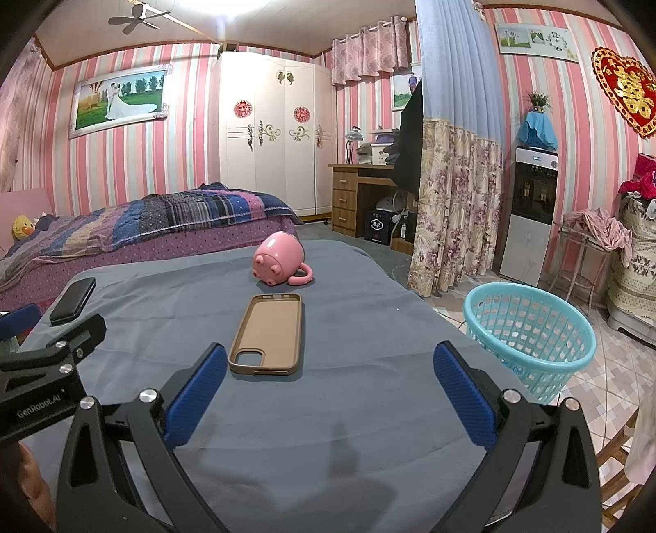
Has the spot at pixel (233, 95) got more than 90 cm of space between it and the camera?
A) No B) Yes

B

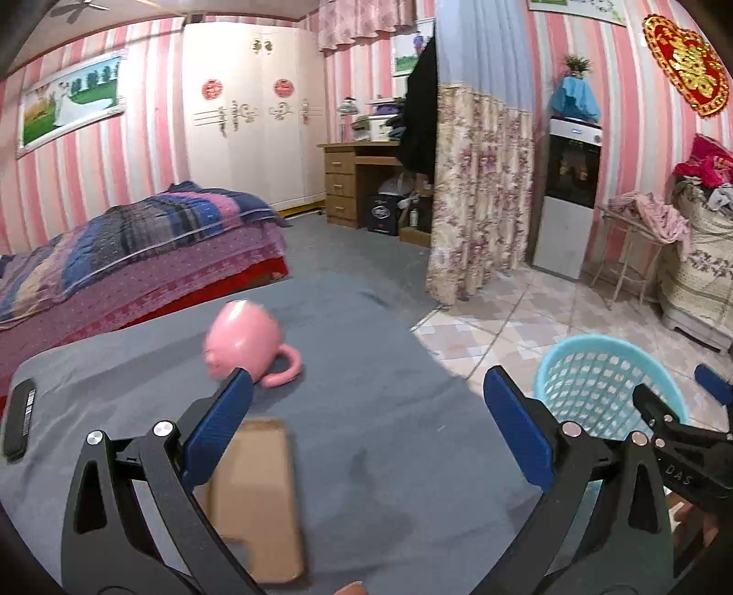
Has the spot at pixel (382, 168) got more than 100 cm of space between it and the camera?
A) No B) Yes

B

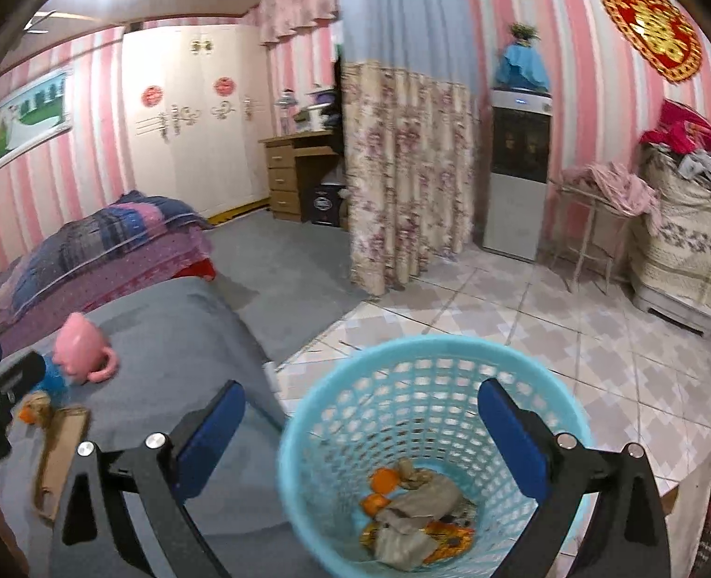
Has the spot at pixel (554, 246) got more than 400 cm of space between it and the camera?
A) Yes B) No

B

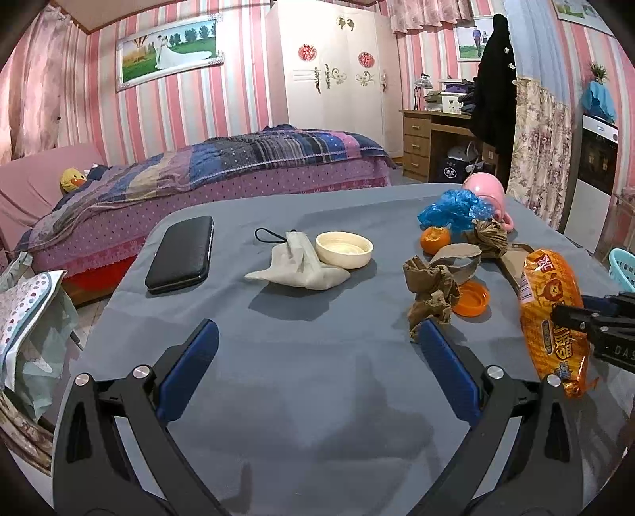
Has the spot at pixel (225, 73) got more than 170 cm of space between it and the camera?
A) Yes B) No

A

